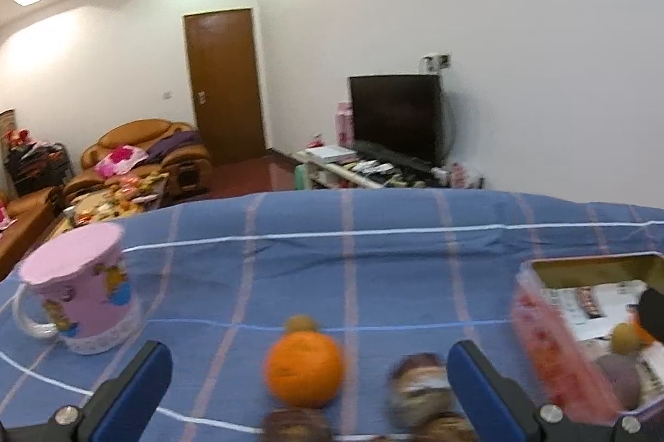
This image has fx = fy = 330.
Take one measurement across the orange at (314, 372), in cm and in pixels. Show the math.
Physical size ≈ 4.6 cm
Edges: (272, 345), (340, 389)
Size in pixels = √((340 - 272)² + (389 - 345)²) = 81 px
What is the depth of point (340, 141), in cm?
231.0
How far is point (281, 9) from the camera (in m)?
2.920
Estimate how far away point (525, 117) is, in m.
1.052
